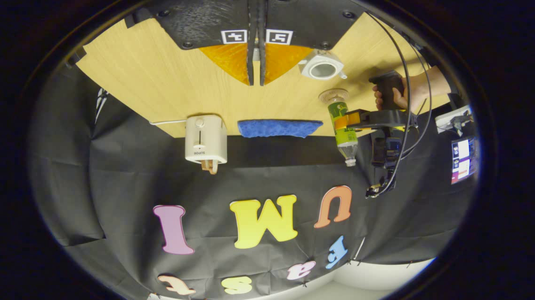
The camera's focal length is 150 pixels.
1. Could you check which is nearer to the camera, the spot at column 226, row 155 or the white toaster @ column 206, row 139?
The white toaster @ column 206, row 139
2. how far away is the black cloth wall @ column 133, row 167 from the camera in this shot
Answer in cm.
47.3 centimetres
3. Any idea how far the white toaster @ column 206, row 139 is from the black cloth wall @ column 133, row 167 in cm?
43.3 centimetres
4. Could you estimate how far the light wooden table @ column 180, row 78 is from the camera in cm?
24.3 centimetres
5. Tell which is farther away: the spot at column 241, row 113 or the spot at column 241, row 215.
The spot at column 241, row 215
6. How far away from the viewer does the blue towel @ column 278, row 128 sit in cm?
61.5 centimetres
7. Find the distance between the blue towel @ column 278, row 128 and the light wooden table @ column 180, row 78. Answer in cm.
44.2 centimetres
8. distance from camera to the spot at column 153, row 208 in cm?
46.7 centimetres
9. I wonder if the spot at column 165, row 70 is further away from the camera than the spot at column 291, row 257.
Nope
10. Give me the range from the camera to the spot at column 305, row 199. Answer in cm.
78.2 centimetres
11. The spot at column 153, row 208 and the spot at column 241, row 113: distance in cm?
59.8 centimetres
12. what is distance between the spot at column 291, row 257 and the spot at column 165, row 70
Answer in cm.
115.5 centimetres
